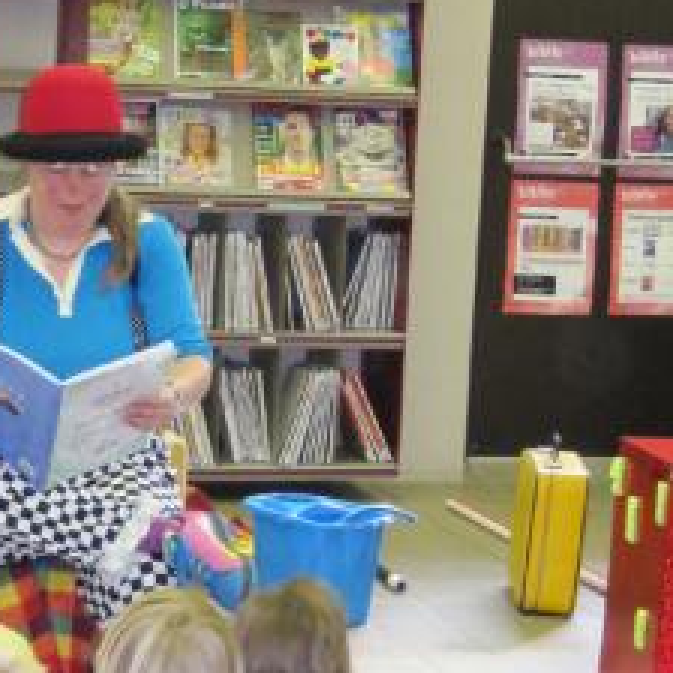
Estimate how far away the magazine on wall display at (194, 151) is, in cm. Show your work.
Edges: (196, 102), (196, 189)
Physical size ≈ 28.8 cm
Size in pixels = 189 - 102 = 87 px
Focal length ≈ 2650 px
Distance = focal length · physical size / size in pixels = 2650 · 28.8 / 87 = 877.2 cm
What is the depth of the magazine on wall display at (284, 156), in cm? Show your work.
Edges: (289, 108), (289, 194)
Physical size ≈ 28.5 cm
Size in pixels = 194 - 108 = 86 px
Distance = focal length · physical size / size in pixels = 2650 · 28.5 / 86 = 878.2 cm
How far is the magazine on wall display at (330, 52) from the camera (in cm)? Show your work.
Edges: (330, 22), (330, 89)
Physical size ≈ 22.3 cm
Size in pixels = 89 - 22 = 67 px
Distance = focal length · physical size / size in pixels = 2650 · 22.3 / 67 = 882.0 cm
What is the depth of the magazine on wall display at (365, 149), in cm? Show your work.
Edges: (369, 110), (369, 198)
Physical size ≈ 29.5 cm
Size in pixels = 198 - 110 = 88 px
Distance = focal length · physical size / size in pixels = 2650 · 29.5 / 88 = 888.4 cm
